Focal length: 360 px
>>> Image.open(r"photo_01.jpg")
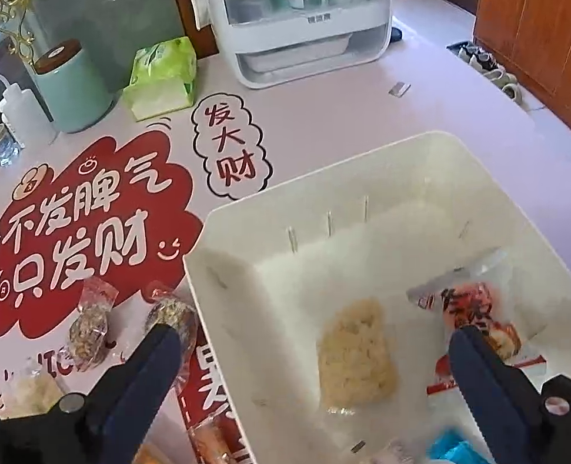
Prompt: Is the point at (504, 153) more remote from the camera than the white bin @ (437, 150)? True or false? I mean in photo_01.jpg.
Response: true

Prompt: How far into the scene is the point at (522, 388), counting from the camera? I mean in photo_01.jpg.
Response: It's 0.070 m away.

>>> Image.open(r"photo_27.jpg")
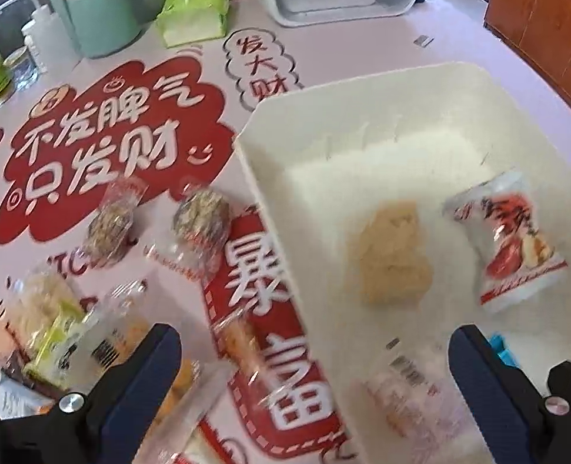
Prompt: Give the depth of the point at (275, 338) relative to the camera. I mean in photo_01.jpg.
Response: Somewhere near 0.284 m.

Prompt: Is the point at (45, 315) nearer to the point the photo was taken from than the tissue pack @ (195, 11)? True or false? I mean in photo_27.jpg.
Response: true

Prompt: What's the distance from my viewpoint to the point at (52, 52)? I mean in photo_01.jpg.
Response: I'd estimate 0.427 m.

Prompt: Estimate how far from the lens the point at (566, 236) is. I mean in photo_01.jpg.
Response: It's roughly 0.295 m from the lens.

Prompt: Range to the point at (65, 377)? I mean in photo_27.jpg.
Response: Depth: 0.205 m.

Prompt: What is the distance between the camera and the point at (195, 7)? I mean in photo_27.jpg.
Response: 0.426 m from the camera.

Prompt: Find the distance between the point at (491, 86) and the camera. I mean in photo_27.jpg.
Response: 0.273 m from the camera.

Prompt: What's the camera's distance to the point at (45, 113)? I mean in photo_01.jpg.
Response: Around 0.486 m.

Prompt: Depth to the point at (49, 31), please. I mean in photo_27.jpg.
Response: Around 0.418 m.

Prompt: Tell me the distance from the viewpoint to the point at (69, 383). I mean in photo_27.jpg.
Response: The depth is 0.203 m.

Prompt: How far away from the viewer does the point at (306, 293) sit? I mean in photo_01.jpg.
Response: Close to 0.303 m.

